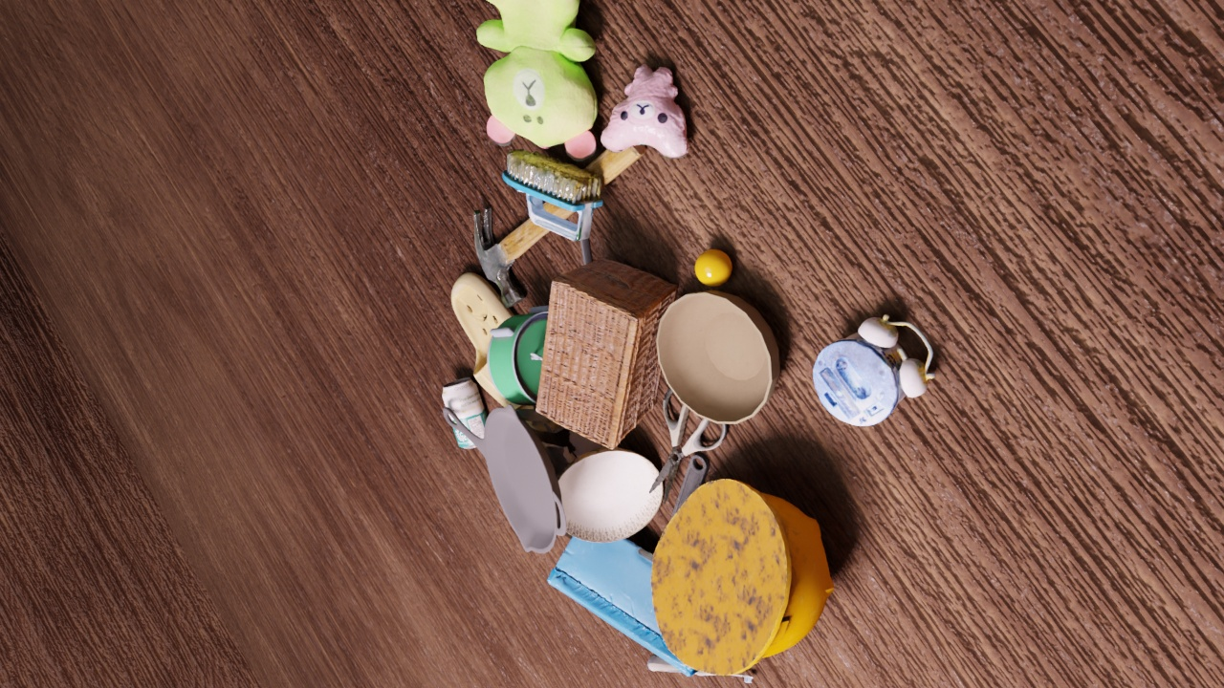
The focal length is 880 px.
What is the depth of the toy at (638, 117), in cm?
93.6
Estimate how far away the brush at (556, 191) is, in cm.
103.4
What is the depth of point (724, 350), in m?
0.948
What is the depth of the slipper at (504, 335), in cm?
123.5
